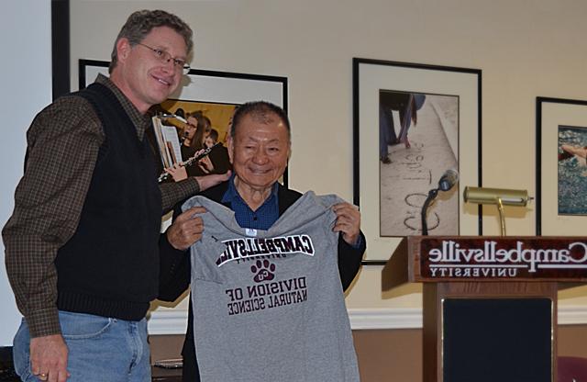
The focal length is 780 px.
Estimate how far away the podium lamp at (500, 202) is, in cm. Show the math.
Edges: (463, 199), (533, 199)
Physical size ≈ 23.6 cm
Apparent size = 533 - 463 = 70 px
Distance from the camera = focal length * physical size / apparent size = 780 * 23.6 / 70 = 263.0 cm
